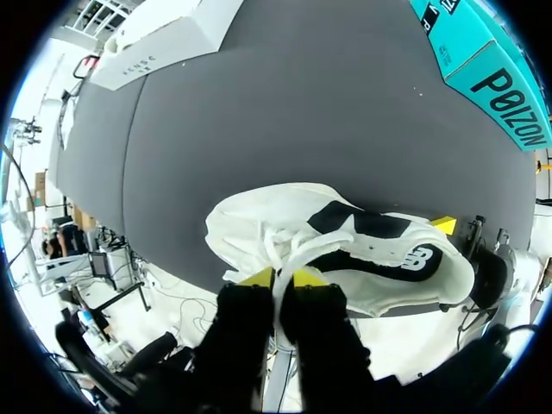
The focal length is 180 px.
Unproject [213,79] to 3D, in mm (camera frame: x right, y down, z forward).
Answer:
(-102, -189, 219)

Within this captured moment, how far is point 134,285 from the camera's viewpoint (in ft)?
3.910

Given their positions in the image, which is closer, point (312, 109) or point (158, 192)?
point (312, 109)

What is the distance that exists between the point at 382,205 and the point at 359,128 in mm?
99

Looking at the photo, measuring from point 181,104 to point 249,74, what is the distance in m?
0.120

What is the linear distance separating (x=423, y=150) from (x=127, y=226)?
0.541m

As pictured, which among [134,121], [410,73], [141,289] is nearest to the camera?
[410,73]

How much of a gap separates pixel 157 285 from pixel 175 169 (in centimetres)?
159.6

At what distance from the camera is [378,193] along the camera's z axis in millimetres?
201

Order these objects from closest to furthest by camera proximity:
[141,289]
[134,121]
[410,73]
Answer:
[410,73]
[134,121]
[141,289]

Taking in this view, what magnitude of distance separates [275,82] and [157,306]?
205.4cm

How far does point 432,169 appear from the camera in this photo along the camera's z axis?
0.598 ft

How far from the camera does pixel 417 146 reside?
0.183 meters

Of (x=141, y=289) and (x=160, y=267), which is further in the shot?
(x=141, y=289)

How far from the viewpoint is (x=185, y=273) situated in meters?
0.262

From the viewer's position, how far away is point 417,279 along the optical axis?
0.155 m

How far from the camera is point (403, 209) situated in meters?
0.197

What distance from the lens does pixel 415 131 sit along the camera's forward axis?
181 millimetres

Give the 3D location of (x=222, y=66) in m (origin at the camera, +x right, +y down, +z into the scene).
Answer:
(-0.090, -0.212, 0.214)

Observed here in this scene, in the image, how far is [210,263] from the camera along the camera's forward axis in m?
0.250

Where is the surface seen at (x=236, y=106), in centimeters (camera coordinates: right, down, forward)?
(-5.8, -13.1, 21.8)

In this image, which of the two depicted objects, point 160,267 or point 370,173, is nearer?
point 370,173

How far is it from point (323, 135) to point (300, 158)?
3.9cm
